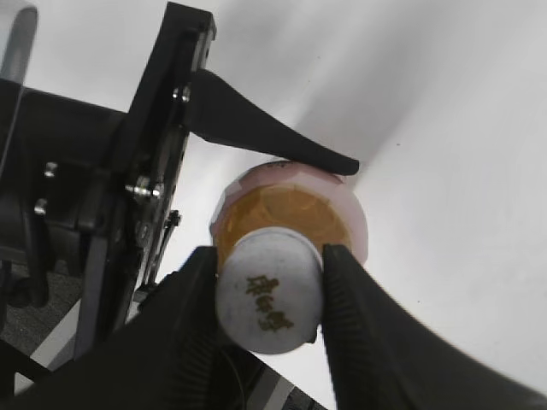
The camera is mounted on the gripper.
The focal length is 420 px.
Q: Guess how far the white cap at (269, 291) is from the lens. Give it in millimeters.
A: About 106 millimeters
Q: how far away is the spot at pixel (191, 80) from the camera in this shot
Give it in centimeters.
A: About 15.8 centimeters
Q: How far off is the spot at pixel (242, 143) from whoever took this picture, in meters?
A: About 0.161 meters
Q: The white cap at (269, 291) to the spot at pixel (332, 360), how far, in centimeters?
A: About 2.3 centimeters
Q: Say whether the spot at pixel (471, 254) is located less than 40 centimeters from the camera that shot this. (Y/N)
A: Y
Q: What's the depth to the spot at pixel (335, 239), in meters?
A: About 0.149 meters
